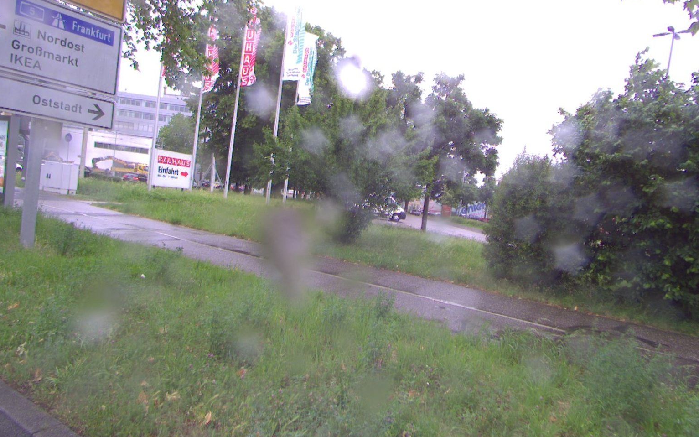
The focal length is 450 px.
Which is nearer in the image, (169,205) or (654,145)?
(654,145)

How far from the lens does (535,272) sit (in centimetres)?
933

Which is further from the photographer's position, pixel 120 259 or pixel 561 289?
pixel 561 289

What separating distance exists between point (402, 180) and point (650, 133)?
6.09m

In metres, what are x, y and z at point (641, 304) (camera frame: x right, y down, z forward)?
(5.52, 1.55, 8.15)

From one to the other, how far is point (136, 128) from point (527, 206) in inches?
297

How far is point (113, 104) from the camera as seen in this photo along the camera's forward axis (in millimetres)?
7839

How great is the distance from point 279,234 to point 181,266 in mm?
7318

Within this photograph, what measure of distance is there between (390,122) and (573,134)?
15.7 feet

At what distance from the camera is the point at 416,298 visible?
763 centimetres

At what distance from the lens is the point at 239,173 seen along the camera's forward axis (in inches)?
2063

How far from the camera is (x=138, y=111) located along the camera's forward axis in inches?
310

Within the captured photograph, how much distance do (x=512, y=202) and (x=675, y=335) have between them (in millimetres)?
3829

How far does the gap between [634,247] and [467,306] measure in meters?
4.03

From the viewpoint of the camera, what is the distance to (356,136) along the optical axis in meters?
11.4

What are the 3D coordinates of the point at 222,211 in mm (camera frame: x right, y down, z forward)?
(-4733, -247, 17220)

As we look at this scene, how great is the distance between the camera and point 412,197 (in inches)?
505

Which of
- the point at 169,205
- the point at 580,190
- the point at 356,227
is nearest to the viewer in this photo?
the point at 580,190

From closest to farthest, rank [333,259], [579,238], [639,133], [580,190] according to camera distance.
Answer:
[639,133], [580,190], [579,238], [333,259]

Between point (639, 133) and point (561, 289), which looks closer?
point (639, 133)

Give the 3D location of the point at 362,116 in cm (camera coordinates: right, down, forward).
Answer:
(42, -309, 1408)

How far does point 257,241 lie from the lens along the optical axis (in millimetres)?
12784

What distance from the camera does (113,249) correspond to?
7.64 m
